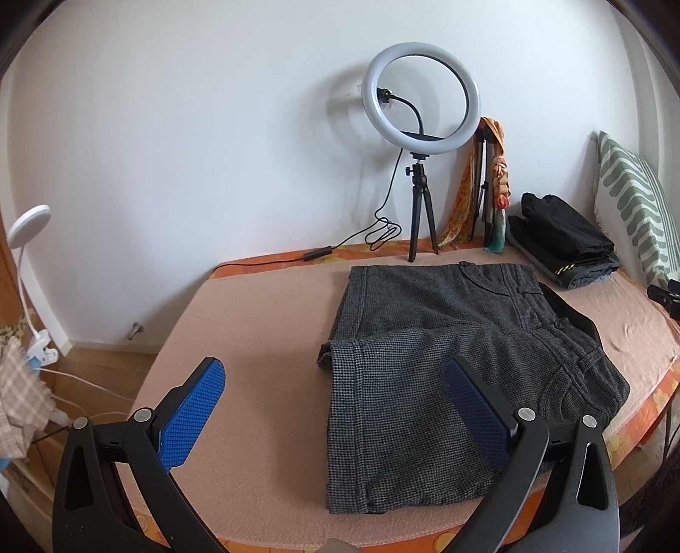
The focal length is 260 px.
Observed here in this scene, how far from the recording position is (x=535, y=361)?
0.817ft

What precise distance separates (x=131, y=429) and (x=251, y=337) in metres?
0.352

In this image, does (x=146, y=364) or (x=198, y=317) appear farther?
(x=146, y=364)

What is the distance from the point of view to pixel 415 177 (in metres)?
0.493

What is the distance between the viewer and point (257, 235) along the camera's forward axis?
64.1 centimetres

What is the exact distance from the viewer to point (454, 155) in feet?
1.777

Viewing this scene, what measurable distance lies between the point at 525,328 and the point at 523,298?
0.281ft

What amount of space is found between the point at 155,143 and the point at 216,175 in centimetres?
21.4

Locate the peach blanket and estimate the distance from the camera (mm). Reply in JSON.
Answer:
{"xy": [263, 340], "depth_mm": 387}

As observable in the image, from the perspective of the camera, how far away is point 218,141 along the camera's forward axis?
510mm

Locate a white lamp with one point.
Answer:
(25, 229)

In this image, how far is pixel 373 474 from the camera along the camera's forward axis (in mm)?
186

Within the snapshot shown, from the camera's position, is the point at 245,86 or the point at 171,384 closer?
the point at 171,384

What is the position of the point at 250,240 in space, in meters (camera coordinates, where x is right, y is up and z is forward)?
(-0.217, 0.109, 0.648)

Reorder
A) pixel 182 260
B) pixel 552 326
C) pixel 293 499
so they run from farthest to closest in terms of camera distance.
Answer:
pixel 182 260
pixel 552 326
pixel 293 499

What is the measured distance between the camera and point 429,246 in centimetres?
61.6

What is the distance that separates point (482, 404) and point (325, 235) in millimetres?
604

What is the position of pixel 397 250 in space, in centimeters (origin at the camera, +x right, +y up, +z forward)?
(15.1, 7.6, 61.0)

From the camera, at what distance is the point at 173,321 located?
0.786 m
